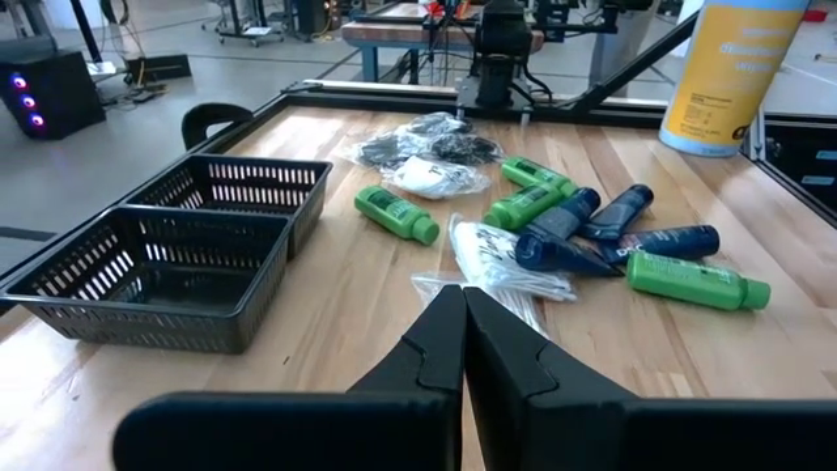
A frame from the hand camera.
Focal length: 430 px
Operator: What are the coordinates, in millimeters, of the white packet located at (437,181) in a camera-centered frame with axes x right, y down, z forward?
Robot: [19, -65, 486]
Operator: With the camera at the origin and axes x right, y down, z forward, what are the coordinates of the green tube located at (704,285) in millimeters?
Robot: [228, 38, 338]
